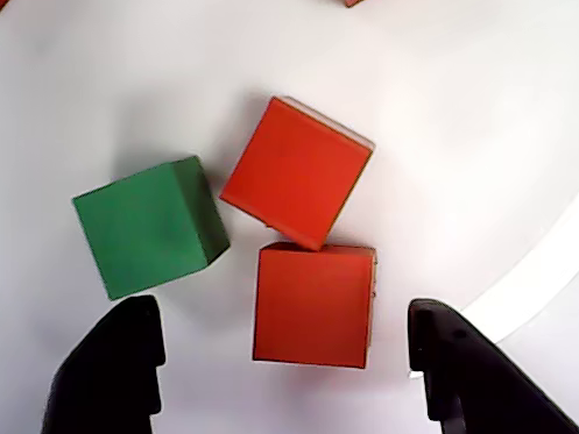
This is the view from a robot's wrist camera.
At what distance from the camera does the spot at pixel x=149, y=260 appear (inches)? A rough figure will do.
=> 5 inches
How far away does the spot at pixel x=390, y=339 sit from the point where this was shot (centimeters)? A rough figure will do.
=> 14 centimeters
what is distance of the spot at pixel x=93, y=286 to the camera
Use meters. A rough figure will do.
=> 0.15 meters
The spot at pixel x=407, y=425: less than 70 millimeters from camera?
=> No
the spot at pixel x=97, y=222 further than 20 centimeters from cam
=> No
